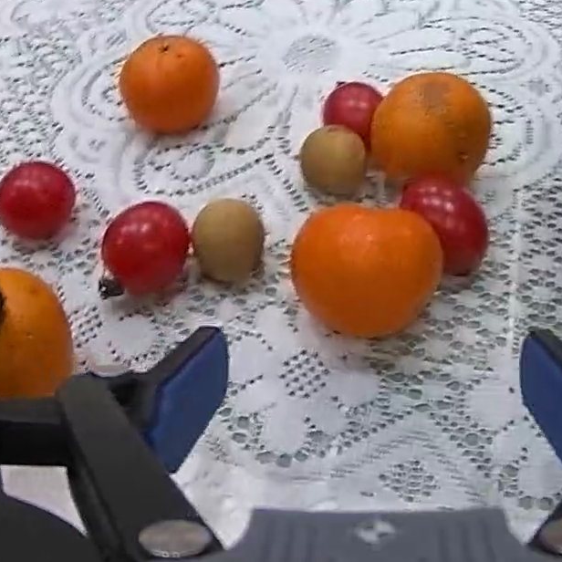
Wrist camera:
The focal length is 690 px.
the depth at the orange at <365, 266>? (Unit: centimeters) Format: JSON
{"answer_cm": 19.5}
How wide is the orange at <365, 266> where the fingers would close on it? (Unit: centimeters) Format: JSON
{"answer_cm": 4.5}
